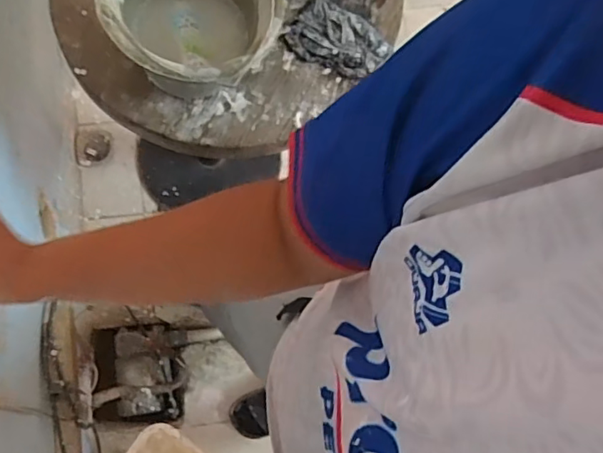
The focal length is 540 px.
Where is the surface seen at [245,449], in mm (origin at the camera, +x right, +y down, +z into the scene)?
(-159, 608, 1447)

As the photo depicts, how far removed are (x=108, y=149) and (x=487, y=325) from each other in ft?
5.093

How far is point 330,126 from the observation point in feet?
1.235

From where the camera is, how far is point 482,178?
22.8 centimetres

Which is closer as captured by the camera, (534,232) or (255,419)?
(534,232)

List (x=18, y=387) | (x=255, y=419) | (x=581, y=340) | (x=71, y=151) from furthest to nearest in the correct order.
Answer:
(x=71, y=151) > (x=255, y=419) > (x=18, y=387) > (x=581, y=340)

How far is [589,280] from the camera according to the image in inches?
8.25

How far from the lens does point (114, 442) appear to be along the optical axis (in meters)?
1.353

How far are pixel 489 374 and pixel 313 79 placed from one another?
73.3 centimetres

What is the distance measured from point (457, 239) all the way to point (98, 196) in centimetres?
146.4

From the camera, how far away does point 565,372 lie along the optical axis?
212mm

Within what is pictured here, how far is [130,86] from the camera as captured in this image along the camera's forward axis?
0.840 m

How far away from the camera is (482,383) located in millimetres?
241

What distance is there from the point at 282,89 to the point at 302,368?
538 millimetres

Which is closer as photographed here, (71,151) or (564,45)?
(564,45)

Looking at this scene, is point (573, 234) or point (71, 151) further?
point (71, 151)

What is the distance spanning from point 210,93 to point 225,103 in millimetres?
29

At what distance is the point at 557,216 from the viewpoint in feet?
0.707

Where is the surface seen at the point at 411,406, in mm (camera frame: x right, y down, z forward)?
(53, 92, 284)

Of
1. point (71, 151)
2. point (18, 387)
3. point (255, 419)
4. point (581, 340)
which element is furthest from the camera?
point (71, 151)

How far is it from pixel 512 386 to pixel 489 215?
68 millimetres

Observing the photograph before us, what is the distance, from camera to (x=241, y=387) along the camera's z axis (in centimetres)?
147.4

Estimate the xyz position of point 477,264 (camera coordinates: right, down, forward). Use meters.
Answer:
(0.071, 0.016, 0.241)
